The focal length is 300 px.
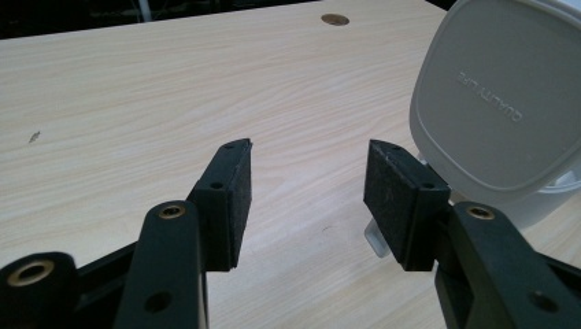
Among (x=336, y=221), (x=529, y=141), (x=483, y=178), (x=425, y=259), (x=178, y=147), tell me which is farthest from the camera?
(x=178, y=147)

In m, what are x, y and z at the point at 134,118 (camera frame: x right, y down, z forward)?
(-0.159, -0.047, 0.303)

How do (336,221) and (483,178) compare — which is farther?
(336,221)

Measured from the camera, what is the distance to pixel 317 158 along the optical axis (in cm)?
28.7

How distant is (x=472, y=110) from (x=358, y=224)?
5.37 inches

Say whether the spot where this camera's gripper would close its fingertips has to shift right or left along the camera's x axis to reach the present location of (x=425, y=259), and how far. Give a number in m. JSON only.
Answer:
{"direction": "right", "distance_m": 0.034}

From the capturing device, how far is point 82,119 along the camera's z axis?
0.970 ft

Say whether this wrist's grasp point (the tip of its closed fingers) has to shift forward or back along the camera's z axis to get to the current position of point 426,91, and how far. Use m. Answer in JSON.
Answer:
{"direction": "forward", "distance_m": 0.040}

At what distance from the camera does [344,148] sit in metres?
0.299

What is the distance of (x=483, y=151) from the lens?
0.129m

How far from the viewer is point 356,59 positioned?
0.424 metres

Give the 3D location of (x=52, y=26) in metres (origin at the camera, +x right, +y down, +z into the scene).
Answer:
(-1.103, -0.640, 1.369)

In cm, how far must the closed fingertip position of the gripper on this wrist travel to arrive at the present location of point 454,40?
8.4

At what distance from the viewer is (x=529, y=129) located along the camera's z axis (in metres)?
0.109

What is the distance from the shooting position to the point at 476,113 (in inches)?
4.99

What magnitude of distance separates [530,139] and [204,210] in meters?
0.119

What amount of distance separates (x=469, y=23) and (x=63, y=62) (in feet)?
1.413

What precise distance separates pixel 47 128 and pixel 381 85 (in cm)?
37.2

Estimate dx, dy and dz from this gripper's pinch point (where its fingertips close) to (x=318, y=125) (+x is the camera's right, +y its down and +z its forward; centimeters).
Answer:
(2.5, -3.7, 21.2)

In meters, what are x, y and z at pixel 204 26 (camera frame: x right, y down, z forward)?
(-0.132, -0.212, 0.455)

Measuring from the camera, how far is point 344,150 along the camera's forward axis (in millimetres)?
298

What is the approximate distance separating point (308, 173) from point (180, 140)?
0.128 m

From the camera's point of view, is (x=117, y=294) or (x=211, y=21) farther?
(x=211, y=21)

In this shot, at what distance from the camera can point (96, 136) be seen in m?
0.282

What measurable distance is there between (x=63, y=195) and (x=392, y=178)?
0.258m

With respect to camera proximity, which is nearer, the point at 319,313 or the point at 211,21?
the point at 319,313

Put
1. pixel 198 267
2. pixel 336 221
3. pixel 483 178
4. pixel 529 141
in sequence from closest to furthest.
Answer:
pixel 198 267
pixel 529 141
pixel 483 178
pixel 336 221
